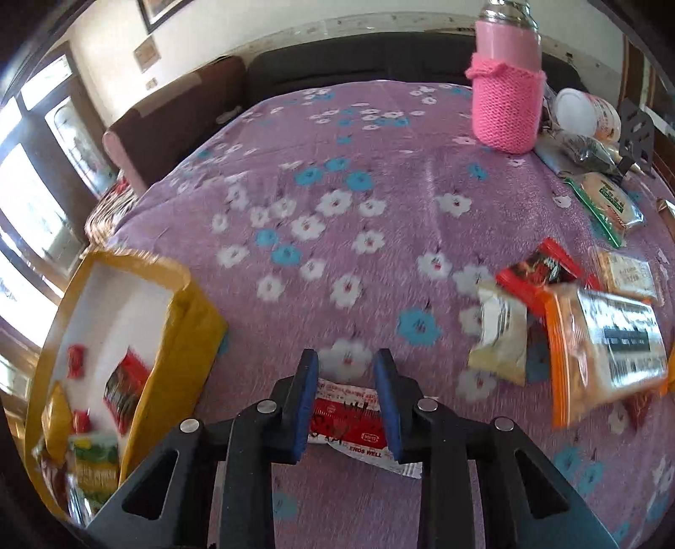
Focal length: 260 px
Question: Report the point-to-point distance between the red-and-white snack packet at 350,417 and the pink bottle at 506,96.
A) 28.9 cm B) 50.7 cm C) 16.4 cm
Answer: A

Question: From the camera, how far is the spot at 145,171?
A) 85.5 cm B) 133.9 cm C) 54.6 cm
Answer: A

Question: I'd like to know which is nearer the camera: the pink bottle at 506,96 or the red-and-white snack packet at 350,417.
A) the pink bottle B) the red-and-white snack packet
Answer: B

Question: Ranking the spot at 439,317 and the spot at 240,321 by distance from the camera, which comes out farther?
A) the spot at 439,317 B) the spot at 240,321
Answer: B

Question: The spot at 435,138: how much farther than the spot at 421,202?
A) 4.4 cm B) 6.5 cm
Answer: B

